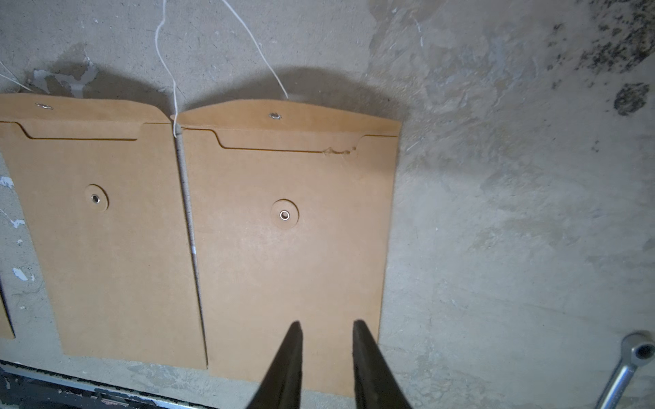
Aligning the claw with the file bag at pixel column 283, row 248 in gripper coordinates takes 3.9 centimetres to the left and 3.6 centimetres down.
